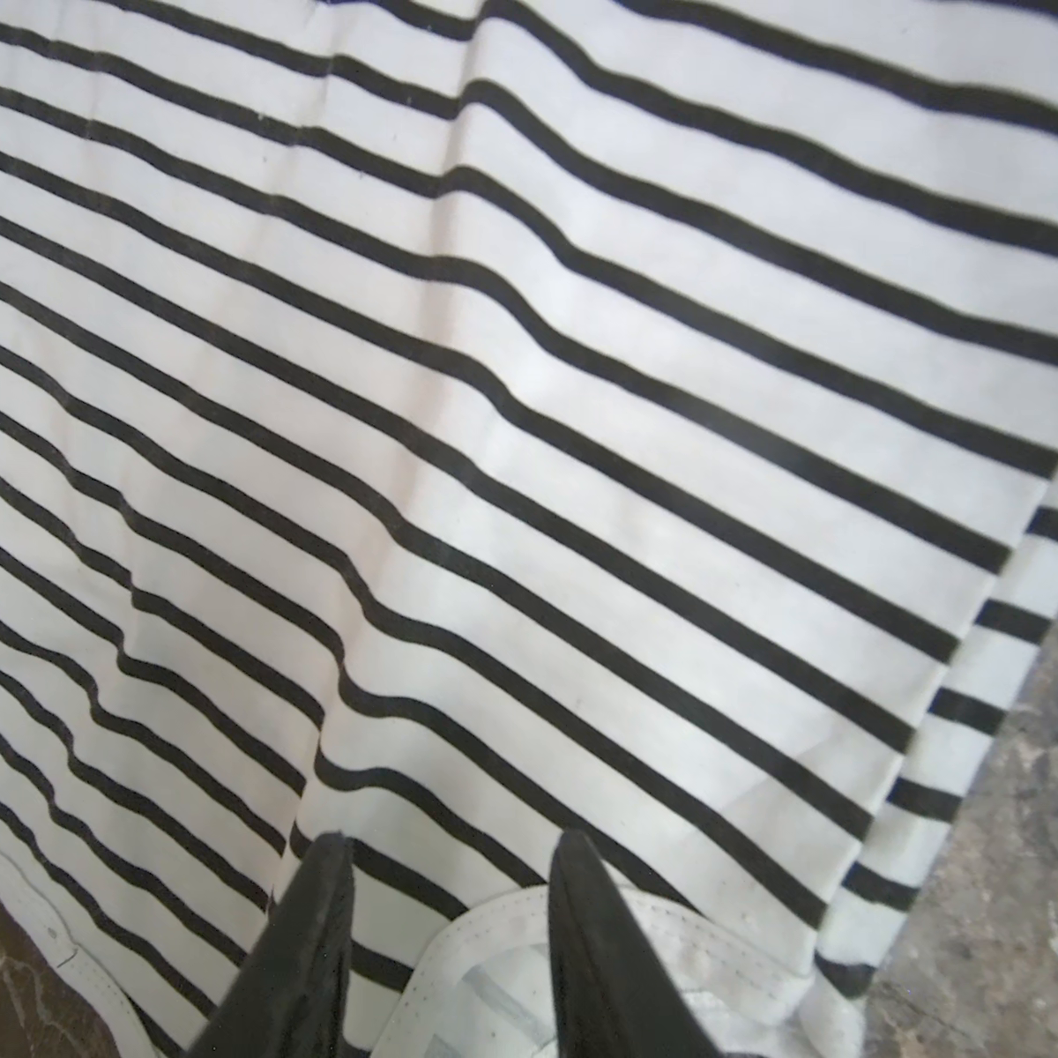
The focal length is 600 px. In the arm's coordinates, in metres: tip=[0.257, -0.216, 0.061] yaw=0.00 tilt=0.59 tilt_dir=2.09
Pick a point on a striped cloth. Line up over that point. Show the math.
Striped cloth: at (472, 416)
Where the gripper would land: (513, 761)
Offset right in the picture: about -0.009 m
Offset up in the picture: about 0.080 m
Picture right, in the arm's axes = (cos(yaw), sin(yaw)) = (cos(0.00), sin(0.00)) = (1.000, 0.000)
Picture up, in the arm's axes = (-sin(yaw), cos(yaw)) = (0.000, 1.000)
Move = offset right * picture right + offset up * picture up = -0.009 * (1.000, 0.000) + 0.080 * (0.000, 1.000) = (-0.009, 0.080) m
New position = tip + move = (0.257, -0.216) + (-0.009, 0.080) = (0.248, -0.136) m
Length of the move = sqrt((-0.009)^2 + 0.080^2) = 0.081 m
Lined up before the move (within 0.02 m)? 0.081 >= 0.02, so no
